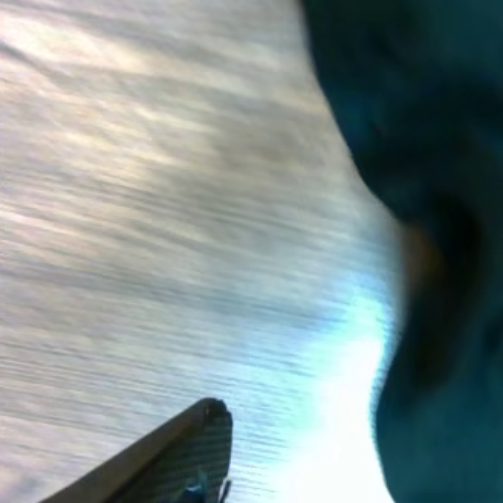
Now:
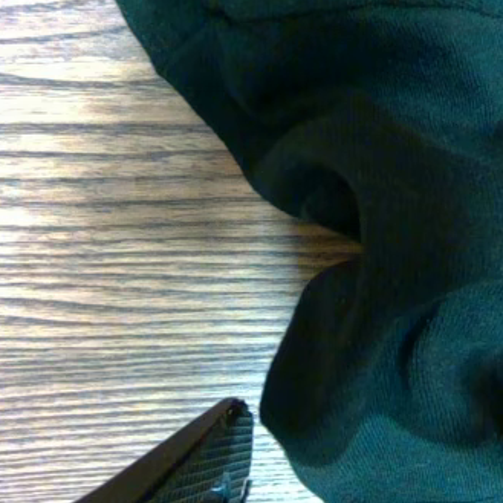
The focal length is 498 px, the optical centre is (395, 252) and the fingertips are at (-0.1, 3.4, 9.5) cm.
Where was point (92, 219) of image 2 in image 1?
[219, 172]
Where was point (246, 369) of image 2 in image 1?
[299, 324]
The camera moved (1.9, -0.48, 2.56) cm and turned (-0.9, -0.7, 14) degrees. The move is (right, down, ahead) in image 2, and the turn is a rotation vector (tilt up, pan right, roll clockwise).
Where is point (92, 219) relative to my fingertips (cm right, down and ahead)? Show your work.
Match in image 1: (219, 172)
Lens distortion: small
With the camera's turn undone = (219, 172) rotated by (0.9, 0.7, -14) degrees = (210, 209)
Disparity in x = 210 - 92 = 118 px
Pixels from centre = 210 - 395 = -185 px
Depth = (focal length * move right - pixels from centre * move ahead) / disparity = (498 * 1.9 - (-185) * 2.56) / 118 = (946.2 - (-473.6)) / 118 = 1419.8 / 118 = 12.0 cm
Right of the camera = (x - centre x) * depth / focal length = (92 - 395) * 12.0 / 498 = -7.3 cm
Down from the camera = (y - centre y) * depth / focal length = (219 - 252) * 12.0 / 498 = -0.8 cm
From the fingertips = (right, down, depth) - fingertips = (-7.3, -0.8, 12.0) - (-0.1, 3.4, 9.5) = (-7.2, -4.2, 2.5) cm
Between the fingers? no
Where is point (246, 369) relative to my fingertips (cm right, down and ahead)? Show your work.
Match in image 1: (299, 324)
Lens distortion: small
With the camera's turn undone = (299, 324) rotated by (0.9, 0.7, -14) degrees = (325, 336)
Disparity in x = 325 - 246 = 79 px
Pixels from centre = 325 - 395 = -70 px
Depth = (focal length * move right - pixels from centre * move ahead) / disparity = (498 * 1.9 - (-70) * 2.56) / 79 = (946.2 - (-179.2)) / 79 = 1125.4 / 79 = 14.2 cm
Right of the camera = (x - centre x) * depth / focal length = (246 - 395) * 14.2 / 498 = -4.2 cm
Down from the camera = (y - centre y) * depth / focal length = (369 - 252) * 14.2 / 498 = 3.3 cm
From the fingertips = (right, down, depth) - fingertips = (-4.2, 3.3, 14.2) - (-0.1, 3.4, 9.5) = (-4.1, -0.1, 4.7) cm
Between the fingers? no
